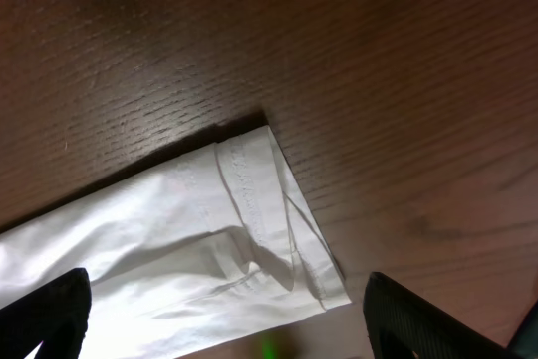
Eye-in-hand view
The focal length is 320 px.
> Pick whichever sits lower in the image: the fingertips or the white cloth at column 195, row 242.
The fingertips.
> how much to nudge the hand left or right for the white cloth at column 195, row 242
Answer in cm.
Left: 1.9 centimetres.
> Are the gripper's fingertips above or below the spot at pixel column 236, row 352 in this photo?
Above.
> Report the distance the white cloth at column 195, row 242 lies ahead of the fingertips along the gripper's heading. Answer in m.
0.087 metres.
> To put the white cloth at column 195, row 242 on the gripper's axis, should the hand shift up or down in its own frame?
Down.
